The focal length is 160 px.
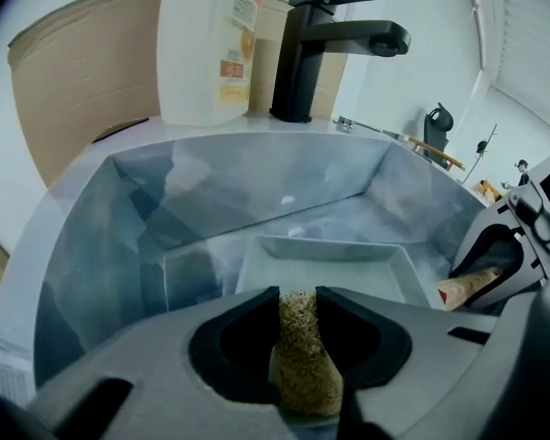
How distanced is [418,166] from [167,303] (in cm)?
41.7

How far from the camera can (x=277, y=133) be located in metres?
0.142

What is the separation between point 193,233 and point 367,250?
21.7cm

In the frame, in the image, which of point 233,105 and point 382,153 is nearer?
point 233,105

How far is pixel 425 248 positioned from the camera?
21.0 centimetres

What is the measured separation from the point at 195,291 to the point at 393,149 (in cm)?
39.0

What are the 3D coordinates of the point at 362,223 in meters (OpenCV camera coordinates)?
(0.155, 0.007, 0.252)

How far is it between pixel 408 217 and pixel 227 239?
1.090ft

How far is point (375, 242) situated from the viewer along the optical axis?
22.2 cm

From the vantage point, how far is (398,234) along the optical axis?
0.236 m

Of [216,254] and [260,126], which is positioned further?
[216,254]

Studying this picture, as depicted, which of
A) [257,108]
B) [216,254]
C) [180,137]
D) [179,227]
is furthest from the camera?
[257,108]

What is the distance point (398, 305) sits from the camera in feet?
0.173

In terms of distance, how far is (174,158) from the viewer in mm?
118

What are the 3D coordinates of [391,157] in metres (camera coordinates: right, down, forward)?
(0.229, -0.123, 0.246)

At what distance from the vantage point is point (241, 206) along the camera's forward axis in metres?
0.191

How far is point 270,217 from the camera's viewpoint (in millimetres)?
232

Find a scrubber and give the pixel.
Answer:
[302, 362]
